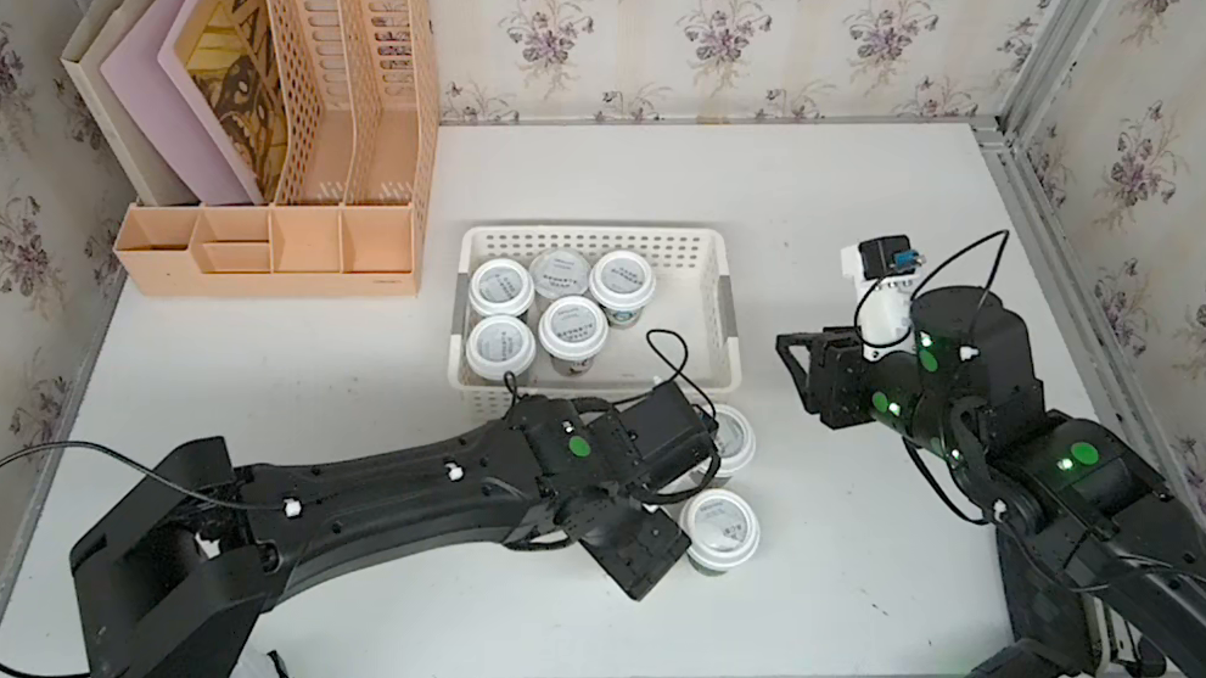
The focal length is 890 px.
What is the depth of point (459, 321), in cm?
94.3
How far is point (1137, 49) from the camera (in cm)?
104.1
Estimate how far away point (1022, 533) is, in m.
0.531
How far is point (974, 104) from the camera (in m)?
1.274
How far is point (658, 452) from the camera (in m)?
0.622
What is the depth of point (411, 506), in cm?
49.3
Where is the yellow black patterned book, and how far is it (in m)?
(228, 54), 0.995 m
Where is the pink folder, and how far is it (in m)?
(142, 65), 0.885 m
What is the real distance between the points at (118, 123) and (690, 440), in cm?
66.7
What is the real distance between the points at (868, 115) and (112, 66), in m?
0.965
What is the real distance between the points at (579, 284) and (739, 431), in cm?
23.8
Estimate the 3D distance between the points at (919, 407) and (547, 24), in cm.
71.3
